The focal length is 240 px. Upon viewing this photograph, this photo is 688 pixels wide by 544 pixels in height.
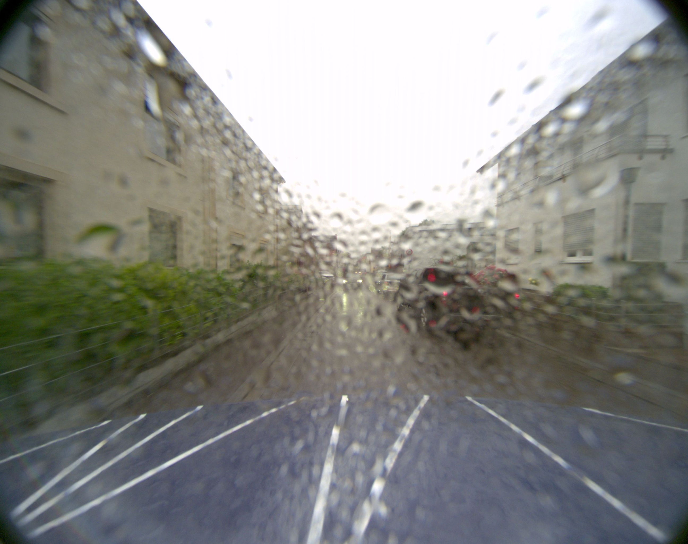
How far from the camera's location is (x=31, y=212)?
11.9 feet

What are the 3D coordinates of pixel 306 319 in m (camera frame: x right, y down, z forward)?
(-1.30, 1.52, 8.15)

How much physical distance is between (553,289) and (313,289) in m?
13.9

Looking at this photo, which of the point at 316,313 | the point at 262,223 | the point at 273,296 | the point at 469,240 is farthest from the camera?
the point at 469,240

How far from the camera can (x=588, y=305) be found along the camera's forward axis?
19.1ft

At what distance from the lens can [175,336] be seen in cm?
366

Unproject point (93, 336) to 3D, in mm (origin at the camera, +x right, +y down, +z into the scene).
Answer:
(-2598, 643, 2496)

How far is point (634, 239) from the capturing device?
20.0 ft

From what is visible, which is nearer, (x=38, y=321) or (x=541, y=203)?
(x=38, y=321)

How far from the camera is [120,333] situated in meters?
2.74

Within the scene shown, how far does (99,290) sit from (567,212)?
11.0 meters

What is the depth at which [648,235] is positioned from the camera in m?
6.10

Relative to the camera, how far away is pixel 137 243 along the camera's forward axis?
17.2 feet

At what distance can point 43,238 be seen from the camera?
372cm

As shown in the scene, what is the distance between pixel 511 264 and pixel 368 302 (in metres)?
6.64

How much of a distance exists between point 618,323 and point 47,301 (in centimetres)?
1058

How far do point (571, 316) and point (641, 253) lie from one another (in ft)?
7.57

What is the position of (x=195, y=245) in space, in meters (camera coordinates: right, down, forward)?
(-4.41, -0.86, 7.12)

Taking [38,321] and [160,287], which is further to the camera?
[160,287]

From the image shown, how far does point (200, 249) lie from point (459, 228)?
93.0 ft

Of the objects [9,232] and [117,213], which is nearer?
[9,232]

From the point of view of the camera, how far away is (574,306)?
605 cm

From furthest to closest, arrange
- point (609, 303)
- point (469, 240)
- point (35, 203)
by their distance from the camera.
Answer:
point (469, 240), point (609, 303), point (35, 203)
